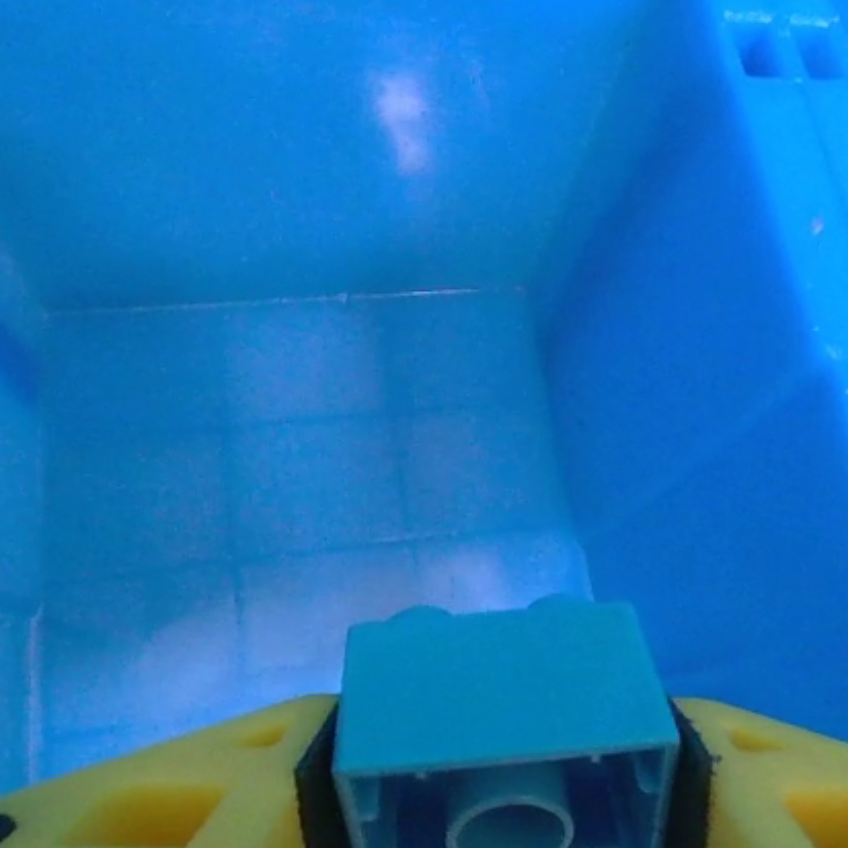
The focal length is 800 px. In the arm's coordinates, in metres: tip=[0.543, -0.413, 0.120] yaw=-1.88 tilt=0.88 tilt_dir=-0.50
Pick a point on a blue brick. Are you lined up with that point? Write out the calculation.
Blue brick: at (499, 697)
Where the gripper would land if it went straight down: (505, 738)
Offset right in the picture ≈ -0.004 m
Offset up in the picture ≈ 0.003 m
Picture right, in the arm's axes = (cos(yaw), sin(yaw)) = (cos(-1.88), sin(-1.88)) = (-0.304, -0.953)
Picture up, in the arm's axes = (-sin(yaw), cos(yaw)) = (0.953, -0.304)
Move = offset right * picture right + offset up * picture up = -0.004 * (-0.304, -0.953) + 0.003 * (0.953, -0.304) = (0.004, 0.003) m
Target = tip + move = (0.543, -0.413) + (0.004, 0.003) = (0.547, -0.410) m
Length of the move = sqrt(0.004^2 + 0.003^2) = 0.005 m
Lined up (within 0.02 m)? 0.005 < 0.02, so yes
